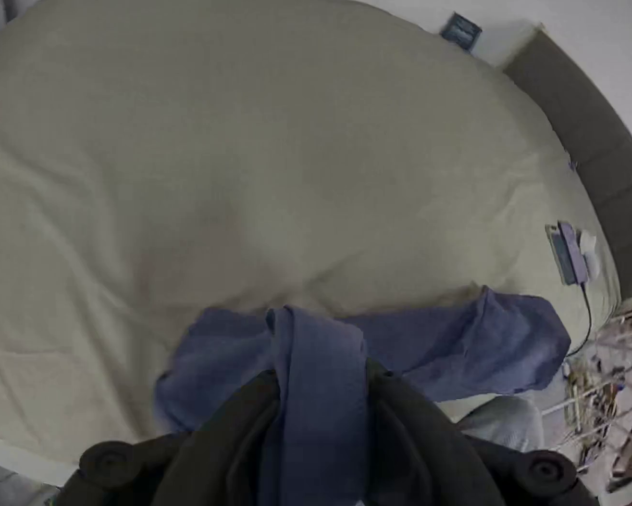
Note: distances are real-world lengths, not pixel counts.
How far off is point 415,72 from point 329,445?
68.7 centimetres

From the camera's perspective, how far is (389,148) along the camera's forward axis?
36.7 cm

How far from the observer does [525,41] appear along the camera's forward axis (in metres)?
0.722

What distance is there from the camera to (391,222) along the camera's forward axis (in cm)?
31.6

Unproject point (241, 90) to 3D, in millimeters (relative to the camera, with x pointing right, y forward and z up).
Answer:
(-105, 323, 221)

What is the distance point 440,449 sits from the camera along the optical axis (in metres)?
0.050

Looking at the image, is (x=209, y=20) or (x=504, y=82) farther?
(x=504, y=82)

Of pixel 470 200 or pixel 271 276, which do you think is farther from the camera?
pixel 470 200

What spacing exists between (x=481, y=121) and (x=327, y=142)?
0.452 meters

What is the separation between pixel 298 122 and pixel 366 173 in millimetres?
112

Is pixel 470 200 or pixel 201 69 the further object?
pixel 470 200

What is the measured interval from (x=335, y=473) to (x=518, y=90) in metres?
1.318

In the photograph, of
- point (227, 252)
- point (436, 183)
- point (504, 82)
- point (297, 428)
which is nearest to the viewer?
point (297, 428)

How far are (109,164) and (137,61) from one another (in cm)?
21.1

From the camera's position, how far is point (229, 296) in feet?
0.758

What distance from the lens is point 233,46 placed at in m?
0.362

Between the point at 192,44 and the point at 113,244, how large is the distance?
362mm

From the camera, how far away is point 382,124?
0.384m

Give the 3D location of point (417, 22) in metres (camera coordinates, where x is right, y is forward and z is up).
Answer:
(0.394, 0.785, 0.929)

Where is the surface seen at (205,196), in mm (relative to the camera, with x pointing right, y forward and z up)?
(-111, 257, 56)

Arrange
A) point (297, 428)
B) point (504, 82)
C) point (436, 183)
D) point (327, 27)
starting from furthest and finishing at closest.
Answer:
1. point (504, 82)
2. point (327, 27)
3. point (436, 183)
4. point (297, 428)

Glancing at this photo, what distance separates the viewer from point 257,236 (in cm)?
25.8

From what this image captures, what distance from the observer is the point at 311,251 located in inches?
10.62
